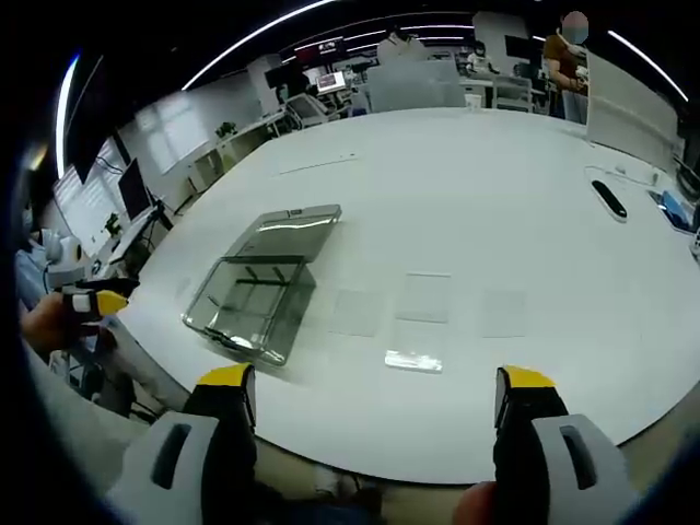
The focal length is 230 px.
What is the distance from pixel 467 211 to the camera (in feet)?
1.008

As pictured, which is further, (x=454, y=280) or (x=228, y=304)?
(x=228, y=304)

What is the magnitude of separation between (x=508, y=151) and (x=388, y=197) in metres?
0.341

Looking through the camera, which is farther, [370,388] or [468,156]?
[468,156]

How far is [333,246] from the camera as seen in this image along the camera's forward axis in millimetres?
321

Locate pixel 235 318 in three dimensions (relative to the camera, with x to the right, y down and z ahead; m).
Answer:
(-0.180, 0.071, 0.270)

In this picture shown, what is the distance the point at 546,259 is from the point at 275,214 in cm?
41.5

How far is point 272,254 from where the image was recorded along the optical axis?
0.302 meters

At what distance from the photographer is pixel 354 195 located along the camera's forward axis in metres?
0.404

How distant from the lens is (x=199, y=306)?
0.253 meters

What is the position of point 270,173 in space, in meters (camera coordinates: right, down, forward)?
(-0.310, -0.297, 0.645)

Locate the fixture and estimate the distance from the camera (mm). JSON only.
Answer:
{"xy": [260, 287], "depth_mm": 300}

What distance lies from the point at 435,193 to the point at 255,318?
328 millimetres

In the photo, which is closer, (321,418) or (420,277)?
(321,418)

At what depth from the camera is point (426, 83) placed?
2.732ft

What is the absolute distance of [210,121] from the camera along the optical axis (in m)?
3.310

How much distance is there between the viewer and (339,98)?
2511 millimetres

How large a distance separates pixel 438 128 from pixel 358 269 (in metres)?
0.588
